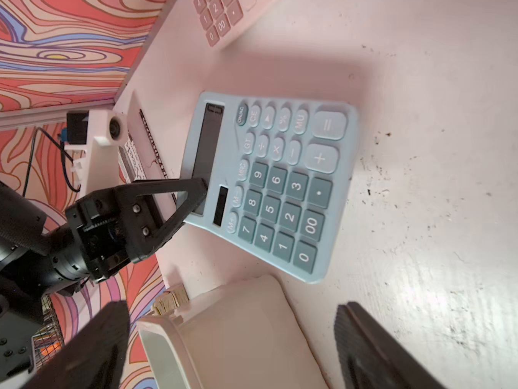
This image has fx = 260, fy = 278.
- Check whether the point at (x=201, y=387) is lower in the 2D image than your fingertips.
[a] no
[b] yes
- [b] yes
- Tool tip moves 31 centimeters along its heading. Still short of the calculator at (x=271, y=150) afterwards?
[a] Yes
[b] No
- [b] No
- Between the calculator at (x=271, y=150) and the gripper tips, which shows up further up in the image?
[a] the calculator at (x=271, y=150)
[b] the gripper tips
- [a] the calculator at (x=271, y=150)
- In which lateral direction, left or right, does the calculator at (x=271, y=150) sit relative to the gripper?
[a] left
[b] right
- [b] right
